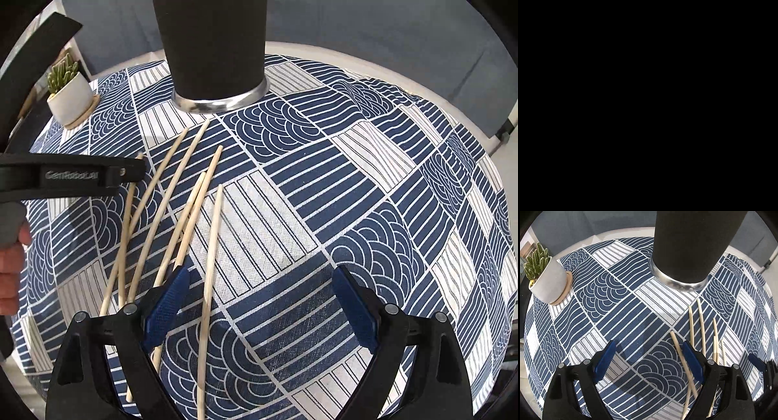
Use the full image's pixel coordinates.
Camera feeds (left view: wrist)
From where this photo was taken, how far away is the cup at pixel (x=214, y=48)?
I'd estimate 120 mm.
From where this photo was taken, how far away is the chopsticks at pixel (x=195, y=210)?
I'd estimate 135 mm.
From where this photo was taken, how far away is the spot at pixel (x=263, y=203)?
I'd estimate 139 mm.
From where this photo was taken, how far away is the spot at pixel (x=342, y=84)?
I'd estimate 209 mm.
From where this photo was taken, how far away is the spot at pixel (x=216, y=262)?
I'd estimate 122 mm.
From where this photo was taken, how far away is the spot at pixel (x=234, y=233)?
I'd estimate 130 mm.
